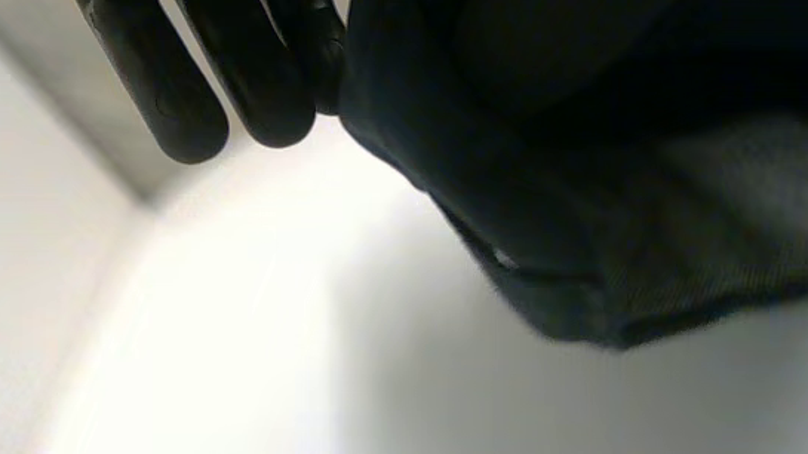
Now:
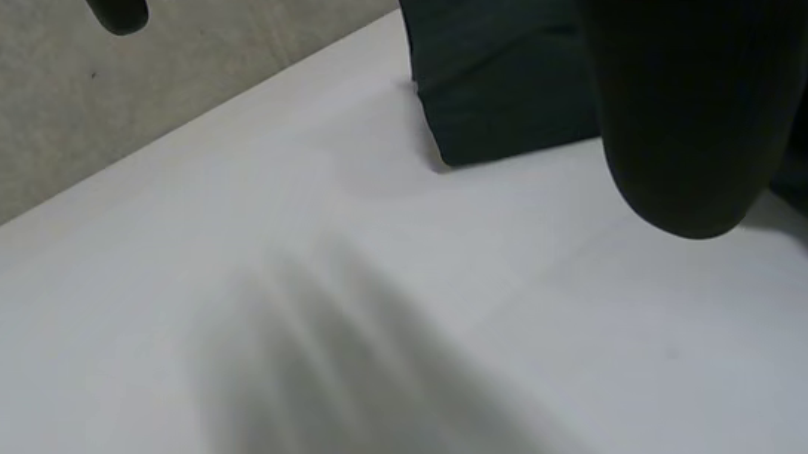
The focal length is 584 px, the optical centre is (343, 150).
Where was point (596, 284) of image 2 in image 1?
out of view
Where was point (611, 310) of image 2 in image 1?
out of view
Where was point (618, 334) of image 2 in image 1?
out of view
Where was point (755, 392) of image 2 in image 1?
out of view
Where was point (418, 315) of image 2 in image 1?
out of view
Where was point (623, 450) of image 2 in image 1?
out of view
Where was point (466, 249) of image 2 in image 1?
out of view
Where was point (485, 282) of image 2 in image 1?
out of view
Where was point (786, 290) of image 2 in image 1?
out of view
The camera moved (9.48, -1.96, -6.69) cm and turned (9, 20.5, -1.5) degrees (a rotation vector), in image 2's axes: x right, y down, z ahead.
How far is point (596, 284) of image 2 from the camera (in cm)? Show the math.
In image 1: out of view, so can't triangulate
Depth by eye ≈ 23.3 cm
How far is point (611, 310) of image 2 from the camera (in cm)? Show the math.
In image 1: out of view, so can't triangulate
Depth by eye ≈ 22.0 cm
